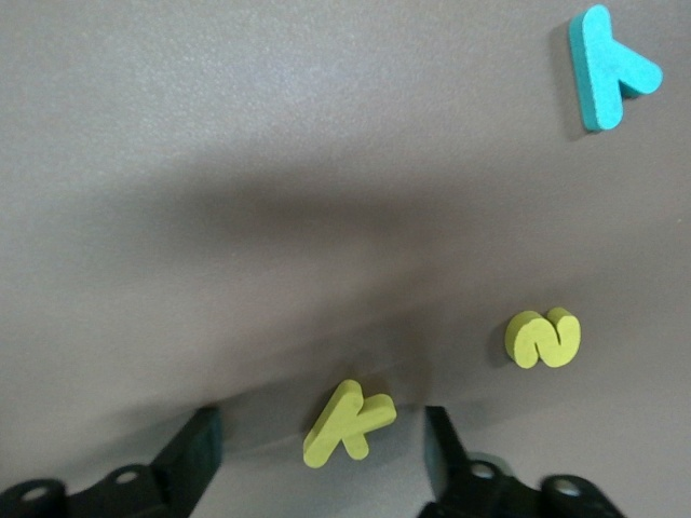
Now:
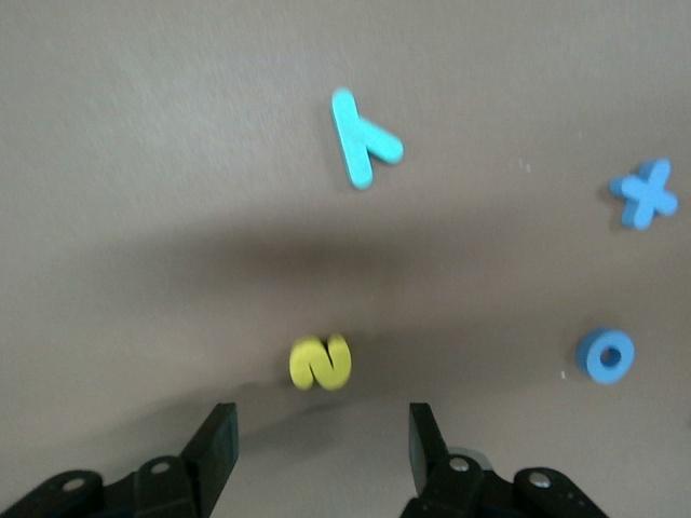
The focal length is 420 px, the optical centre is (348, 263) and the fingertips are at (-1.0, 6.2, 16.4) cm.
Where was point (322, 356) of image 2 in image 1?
[549, 333]
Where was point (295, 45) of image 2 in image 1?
out of view
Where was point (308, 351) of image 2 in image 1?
[534, 328]
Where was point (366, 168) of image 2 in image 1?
[616, 105]
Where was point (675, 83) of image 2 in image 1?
out of view
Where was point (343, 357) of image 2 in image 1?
[572, 333]
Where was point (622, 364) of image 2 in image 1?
out of view
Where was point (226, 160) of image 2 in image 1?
[429, 103]
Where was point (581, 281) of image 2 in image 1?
out of view
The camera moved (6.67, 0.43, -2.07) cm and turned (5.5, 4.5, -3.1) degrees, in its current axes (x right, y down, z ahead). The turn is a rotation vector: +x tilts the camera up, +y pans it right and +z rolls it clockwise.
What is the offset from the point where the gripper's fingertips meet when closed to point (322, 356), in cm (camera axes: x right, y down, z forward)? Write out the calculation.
In image 1: (549, 333)
Lens distortion: small
With the camera's turn undone = (549, 333) rotated by (-5.5, -4.5, 3.1) degrees = (509, 382)
Shift in x = 509 - 322 = 187 px
Pixels from centre = 509 - 348 = 161 px
Depth = (focal length × move right - pixels from centre × move ahead) / shift = (420 × 6.67 - 161 × (-2.07)) / 187 = (2801.4 - (-333.27)) / 187 = 3134.67 / 187 = 16.8 cm
Right of the camera = (x - centre x) × depth / focal length = (322 - 348) × 16.8 / 420 = -1.0 cm
Down from the camera = (y - centre y) × depth / focal length = (356 - 263) × 16.8 / 420 = 3.7 cm
Offset = (right, down, depth) - fingertips = (-1.0, 3.7, 16.8) - (-1.0, 6.2, 16.4) = (0.0, -2.5, 0.4) cm
Is that point where the fingertips would close? no
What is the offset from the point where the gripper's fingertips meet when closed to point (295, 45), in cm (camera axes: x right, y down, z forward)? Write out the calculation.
In image 1: out of view, so can't triangulate
Estimated depth ≈ 15.1 cm
Right of the camera = (x - centre x) × depth / focal length = (295 - 348) × 15.1 / 420 = -1.9 cm
Down from the camera = (y - centre y) × depth / focal length = (45 - 263) × 15.1 / 420 = -7.8 cm
Offset = (right, down, depth) - fingertips = (-1.9, -7.8, 15.1) - (-1.0, 6.2, 16.4) = (-0.9, -14.0, -1.3) cm
Is that point where the fingertips would close? no
